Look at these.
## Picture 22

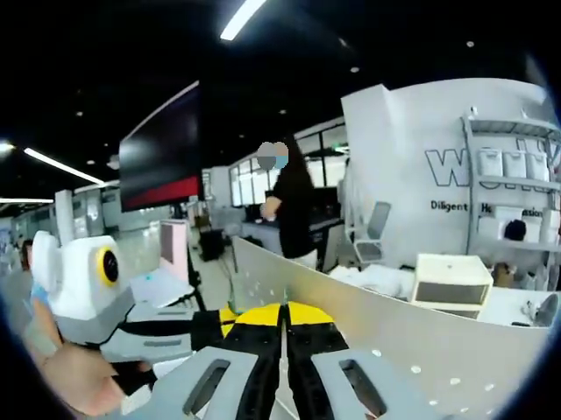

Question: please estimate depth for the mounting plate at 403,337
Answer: ~58 millimeters

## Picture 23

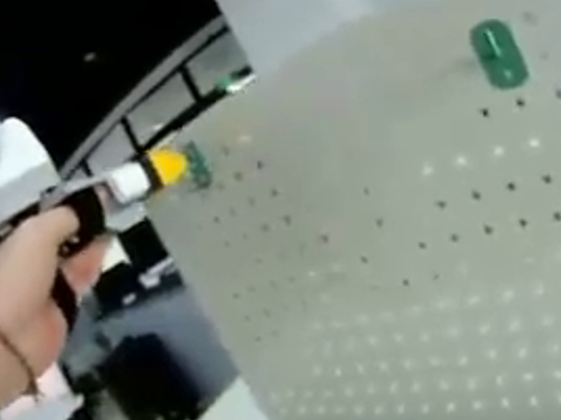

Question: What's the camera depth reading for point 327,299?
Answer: ~381 millimeters

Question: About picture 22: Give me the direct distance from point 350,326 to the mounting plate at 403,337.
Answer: ~33 millimeters

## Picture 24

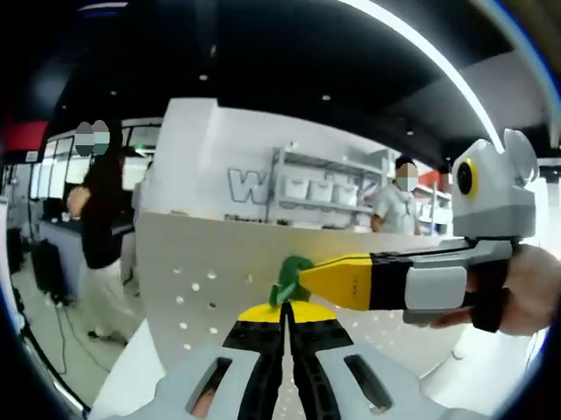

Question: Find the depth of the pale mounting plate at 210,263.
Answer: ~122 millimeters

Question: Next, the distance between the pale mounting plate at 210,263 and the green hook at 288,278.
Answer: ~56 millimeters

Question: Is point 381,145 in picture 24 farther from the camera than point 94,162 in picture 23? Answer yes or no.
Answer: no

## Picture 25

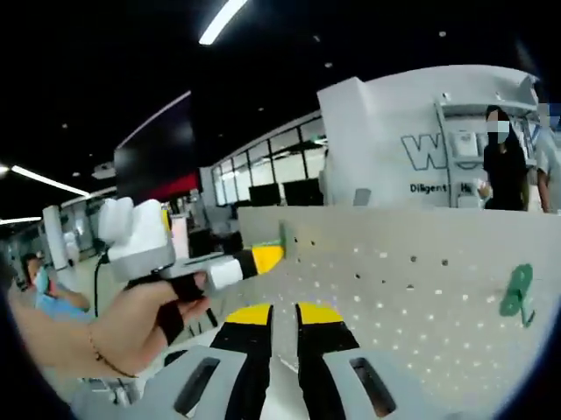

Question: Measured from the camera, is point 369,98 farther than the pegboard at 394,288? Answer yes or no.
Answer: yes

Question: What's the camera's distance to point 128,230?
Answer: ~112 millimeters

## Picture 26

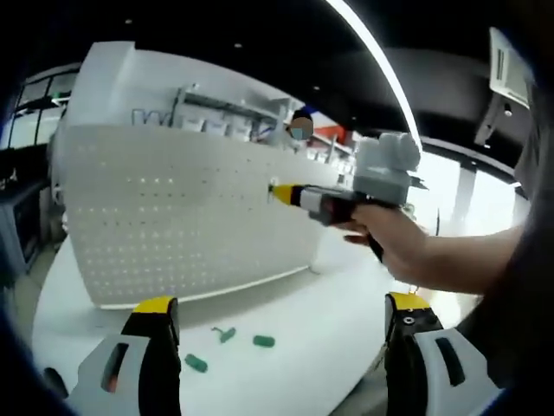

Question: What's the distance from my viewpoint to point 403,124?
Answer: ~3313 millimeters

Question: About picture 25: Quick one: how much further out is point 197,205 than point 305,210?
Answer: ~3853 millimeters

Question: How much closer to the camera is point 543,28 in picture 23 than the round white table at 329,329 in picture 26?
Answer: 150 millimeters

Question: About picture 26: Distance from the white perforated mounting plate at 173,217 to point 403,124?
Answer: ~4872 millimeters

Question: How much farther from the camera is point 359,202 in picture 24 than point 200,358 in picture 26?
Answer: 2224 millimeters

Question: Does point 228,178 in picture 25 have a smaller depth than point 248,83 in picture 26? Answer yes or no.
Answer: no

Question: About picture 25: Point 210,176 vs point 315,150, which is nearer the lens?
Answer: point 315,150

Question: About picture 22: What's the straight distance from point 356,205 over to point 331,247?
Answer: ~645 millimeters

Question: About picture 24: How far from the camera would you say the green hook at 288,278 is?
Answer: ~123 millimeters

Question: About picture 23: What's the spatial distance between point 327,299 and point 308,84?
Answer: ~184 millimeters

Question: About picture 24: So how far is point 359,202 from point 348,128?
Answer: ~1253 millimeters

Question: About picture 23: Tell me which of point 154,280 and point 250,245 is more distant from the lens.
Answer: point 154,280

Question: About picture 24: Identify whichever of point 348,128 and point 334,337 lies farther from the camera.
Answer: point 348,128

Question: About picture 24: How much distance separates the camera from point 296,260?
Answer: ~127 millimeters

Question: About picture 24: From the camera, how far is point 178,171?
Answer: ~2068 millimeters

